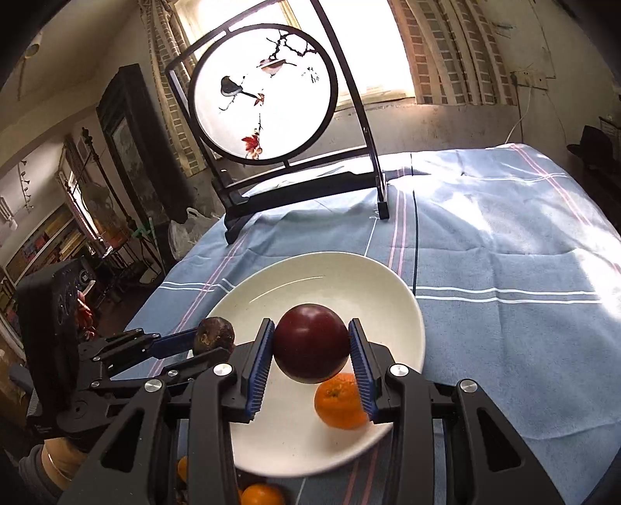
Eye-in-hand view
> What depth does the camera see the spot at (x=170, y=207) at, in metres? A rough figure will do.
~1.38 m
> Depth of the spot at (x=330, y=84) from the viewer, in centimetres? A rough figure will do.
~33 cm
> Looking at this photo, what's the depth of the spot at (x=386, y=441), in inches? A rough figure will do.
~6 in
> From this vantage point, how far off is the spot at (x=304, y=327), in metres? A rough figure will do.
~0.11 m
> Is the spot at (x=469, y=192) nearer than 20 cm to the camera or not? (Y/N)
N
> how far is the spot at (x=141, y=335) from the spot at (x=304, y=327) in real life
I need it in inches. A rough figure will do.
~7 in
